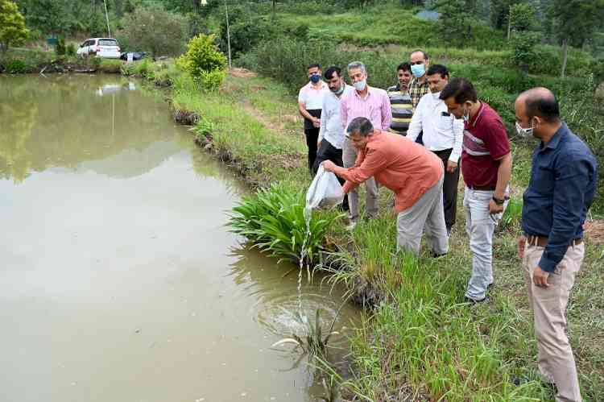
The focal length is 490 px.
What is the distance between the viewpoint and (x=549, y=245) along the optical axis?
2242 millimetres

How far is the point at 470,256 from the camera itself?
160 inches

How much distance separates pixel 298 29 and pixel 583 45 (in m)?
16.1

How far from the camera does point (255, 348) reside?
3.62 m

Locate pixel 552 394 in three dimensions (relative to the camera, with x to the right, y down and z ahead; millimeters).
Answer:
(1301, 1002, 2521)

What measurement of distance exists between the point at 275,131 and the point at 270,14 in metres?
28.5

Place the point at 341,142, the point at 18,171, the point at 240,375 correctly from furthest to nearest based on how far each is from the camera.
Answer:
the point at 18,171 > the point at 341,142 > the point at 240,375

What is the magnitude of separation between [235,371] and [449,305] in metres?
1.53

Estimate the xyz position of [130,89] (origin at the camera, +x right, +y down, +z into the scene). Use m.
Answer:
(-6.56, -4.29, 18.66)

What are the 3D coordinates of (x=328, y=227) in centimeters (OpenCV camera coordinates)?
(25, 26, 472)

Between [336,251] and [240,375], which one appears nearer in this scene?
[240,375]

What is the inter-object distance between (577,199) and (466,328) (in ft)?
3.77

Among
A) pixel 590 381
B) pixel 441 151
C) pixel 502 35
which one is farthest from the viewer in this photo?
pixel 502 35

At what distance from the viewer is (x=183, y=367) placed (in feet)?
11.2

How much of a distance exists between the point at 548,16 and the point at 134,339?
23.9 meters

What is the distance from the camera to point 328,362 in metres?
3.33

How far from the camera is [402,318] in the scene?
3.21 m

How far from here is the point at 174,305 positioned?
4.21 m

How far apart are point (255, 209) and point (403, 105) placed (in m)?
1.91

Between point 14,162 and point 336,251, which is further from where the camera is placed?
point 14,162

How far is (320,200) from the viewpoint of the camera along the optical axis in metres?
4.04

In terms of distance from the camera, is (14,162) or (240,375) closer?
(240,375)

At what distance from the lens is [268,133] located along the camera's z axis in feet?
29.3
